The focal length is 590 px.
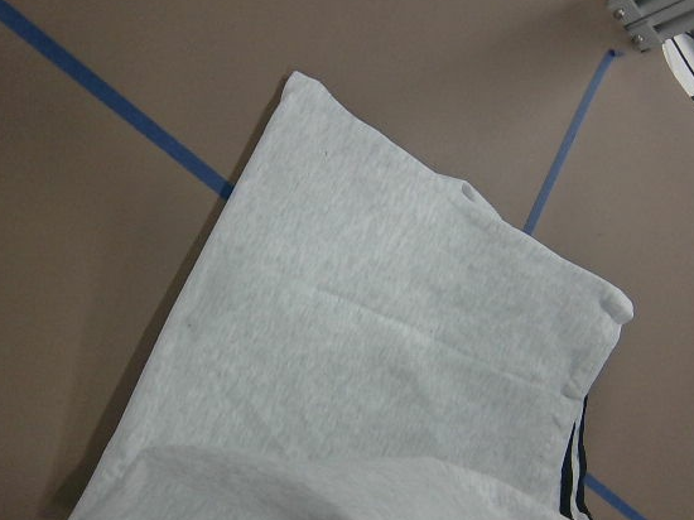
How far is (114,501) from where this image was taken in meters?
0.28

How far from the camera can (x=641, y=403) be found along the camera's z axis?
53.1cm

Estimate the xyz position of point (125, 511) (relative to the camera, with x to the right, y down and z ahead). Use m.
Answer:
(-0.104, 0.119, 0.272)

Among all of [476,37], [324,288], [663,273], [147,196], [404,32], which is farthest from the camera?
[663,273]

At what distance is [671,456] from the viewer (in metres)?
0.55

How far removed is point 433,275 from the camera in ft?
1.39

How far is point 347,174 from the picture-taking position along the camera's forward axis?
0.39 m

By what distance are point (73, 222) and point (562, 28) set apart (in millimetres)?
436

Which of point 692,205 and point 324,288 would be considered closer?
point 324,288

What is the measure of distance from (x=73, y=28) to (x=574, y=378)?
1.425 feet

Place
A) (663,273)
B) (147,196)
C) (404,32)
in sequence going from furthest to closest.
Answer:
1. (663,273)
2. (404,32)
3. (147,196)

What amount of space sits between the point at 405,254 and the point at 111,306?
0.20 meters

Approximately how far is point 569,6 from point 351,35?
24.0 centimetres

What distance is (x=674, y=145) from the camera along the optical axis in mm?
594

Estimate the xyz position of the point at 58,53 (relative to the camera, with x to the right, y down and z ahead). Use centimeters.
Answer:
(-15.3, -11.0, 30.8)

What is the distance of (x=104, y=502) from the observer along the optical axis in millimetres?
281

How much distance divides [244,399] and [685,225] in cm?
48.4

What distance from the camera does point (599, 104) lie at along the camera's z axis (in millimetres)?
538

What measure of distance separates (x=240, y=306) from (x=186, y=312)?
0.106ft

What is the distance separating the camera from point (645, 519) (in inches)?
20.43

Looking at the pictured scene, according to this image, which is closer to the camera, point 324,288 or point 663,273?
point 324,288

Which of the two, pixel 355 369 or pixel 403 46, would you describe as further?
pixel 403 46

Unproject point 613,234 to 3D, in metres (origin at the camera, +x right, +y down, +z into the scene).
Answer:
(0.238, -0.023, 0.533)
